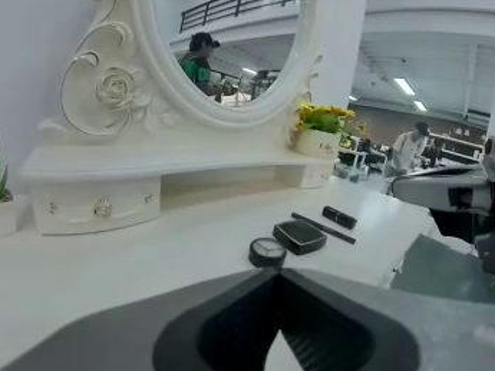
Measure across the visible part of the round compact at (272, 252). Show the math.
Real size ≈ 4.8 cm
Edges: (248, 251), (286, 254)
Apparent size = √((286 − 248)² + (254 − 251)²) = 38 px
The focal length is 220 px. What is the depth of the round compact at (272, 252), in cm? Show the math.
Distance = focal length × real size ÷ apparent size = 220 × 4.8 ÷ 38 = 27.8 cm
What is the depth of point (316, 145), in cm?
61.1
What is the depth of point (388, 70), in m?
4.00
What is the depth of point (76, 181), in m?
0.20
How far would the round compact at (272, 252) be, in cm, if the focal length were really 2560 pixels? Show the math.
Distance = focal length × real size ÷ apparent size = 2560 × 4.8 ÷ 38 = 323.4 cm
